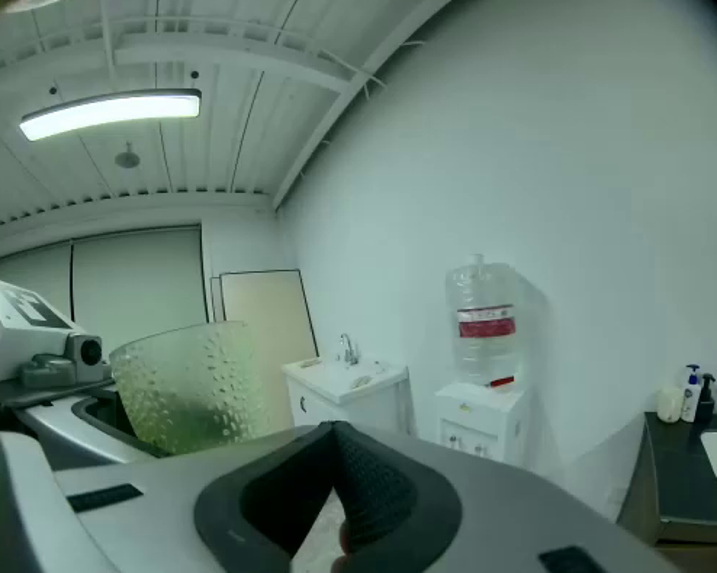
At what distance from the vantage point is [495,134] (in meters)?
0.80

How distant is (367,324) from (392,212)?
76.1 cm

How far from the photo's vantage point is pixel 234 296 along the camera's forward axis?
1954 millimetres

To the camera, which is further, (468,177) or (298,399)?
(298,399)

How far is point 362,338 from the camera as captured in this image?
1610 mm

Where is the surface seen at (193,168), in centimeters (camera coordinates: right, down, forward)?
(-165.3, -128.2, 180.0)

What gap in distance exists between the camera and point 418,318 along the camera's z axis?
119.9 centimetres

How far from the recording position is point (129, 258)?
5.864 ft

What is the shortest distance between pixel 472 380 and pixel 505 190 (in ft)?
2.48

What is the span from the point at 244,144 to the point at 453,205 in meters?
1.93

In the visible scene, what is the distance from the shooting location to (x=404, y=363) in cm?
128.6

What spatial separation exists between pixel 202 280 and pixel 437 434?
8.734 feet

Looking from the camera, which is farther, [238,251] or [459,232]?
[238,251]

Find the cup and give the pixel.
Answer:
(186, 386)

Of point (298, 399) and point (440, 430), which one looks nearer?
point (440, 430)

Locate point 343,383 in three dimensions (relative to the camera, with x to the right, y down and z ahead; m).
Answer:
(-0.080, 0.555, 1.174)

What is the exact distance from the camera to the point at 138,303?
1.74 meters

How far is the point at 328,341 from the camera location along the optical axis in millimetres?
2008
